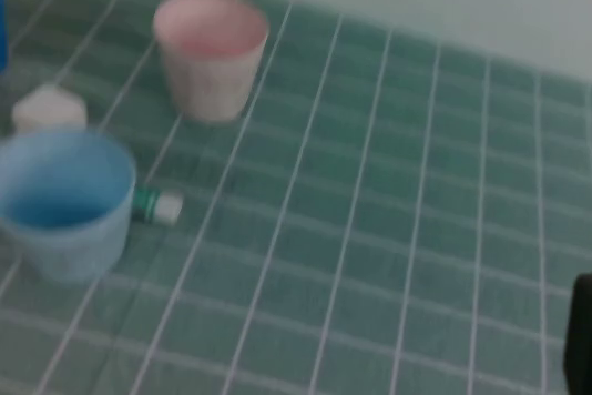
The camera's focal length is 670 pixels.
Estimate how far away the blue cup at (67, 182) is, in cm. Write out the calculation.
Physical size ≈ 9.4 cm
Endpoints: (67, 129), (67, 282)
Apparent size = 282 - 129 = 153 px
Distance = focal length · physical size / apparent size = 670 · 9.4 / 153 = 41.2 cm
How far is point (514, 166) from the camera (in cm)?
55.5
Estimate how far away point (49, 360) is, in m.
0.39
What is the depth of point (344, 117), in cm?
55.0
